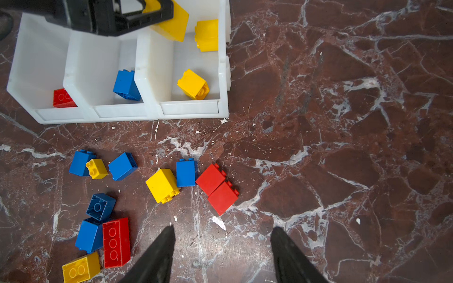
Query: So the gripper's too close to the yellow brick at (82, 268) — which way should it move in the image, up or down?
Result: up
Query: With this view, which vertical direction should the gripper go to line up with the white bin at (49, 66)?
Result: up
Query: What's the sideways direction that gets the gripper in line with the white bin at (49, 66)?
Result: left
